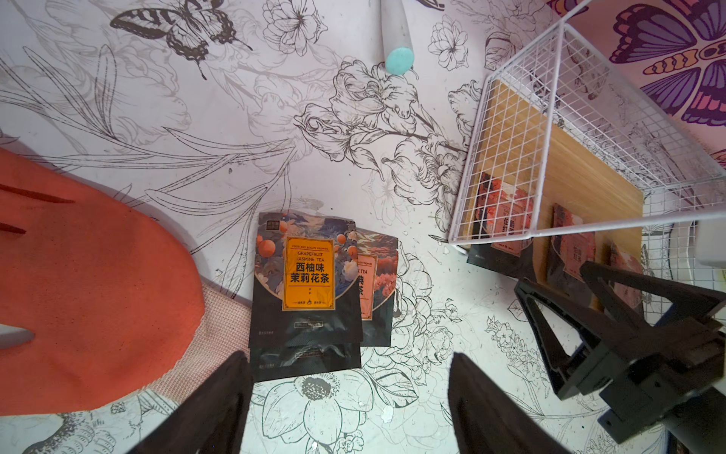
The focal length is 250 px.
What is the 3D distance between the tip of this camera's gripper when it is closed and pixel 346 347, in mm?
95

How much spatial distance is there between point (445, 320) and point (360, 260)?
0.102 m

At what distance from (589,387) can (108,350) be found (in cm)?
29.0

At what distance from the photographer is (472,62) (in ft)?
0.966

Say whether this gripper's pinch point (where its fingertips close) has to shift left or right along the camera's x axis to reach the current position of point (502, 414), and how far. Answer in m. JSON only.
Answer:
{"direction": "right", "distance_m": 0.039}

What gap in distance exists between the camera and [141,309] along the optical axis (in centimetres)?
16.2

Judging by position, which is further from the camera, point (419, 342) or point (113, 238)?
point (419, 342)

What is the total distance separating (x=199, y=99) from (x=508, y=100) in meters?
0.311

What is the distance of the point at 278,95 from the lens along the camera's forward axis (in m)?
0.214

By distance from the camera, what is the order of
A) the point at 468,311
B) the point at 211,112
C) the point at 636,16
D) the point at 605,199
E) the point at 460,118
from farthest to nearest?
the point at 636,16
the point at 605,199
the point at 460,118
the point at 468,311
the point at 211,112

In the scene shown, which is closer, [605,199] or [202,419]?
[202,419]

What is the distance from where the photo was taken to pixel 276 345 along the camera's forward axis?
168mm

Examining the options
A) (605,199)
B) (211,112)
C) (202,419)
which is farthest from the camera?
(605,199)

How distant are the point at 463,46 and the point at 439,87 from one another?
0.067 m

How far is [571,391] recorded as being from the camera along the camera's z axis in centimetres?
16.0

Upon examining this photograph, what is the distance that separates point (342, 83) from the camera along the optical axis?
0.773 feet

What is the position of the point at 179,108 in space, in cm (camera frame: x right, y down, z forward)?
(-12.7, -7.9, 18.8)

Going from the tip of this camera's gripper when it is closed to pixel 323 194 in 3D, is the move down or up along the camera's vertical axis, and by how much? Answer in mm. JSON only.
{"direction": "up", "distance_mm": 73}

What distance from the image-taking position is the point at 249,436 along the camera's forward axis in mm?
176

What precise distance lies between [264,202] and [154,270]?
81mm

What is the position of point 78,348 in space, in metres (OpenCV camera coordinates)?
(-0.155, 0.067, 0.144)

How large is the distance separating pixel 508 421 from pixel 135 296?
202 mm

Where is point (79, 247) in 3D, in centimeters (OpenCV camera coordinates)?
(-15.7, 1.4, 14.7)

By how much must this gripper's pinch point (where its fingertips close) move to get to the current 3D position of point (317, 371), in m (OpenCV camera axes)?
(-0.023, 0.045, 0.079)

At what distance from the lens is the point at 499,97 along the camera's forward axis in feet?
0.936

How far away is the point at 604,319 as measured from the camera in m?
0.170

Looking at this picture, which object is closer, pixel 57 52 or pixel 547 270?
pixel 57 52
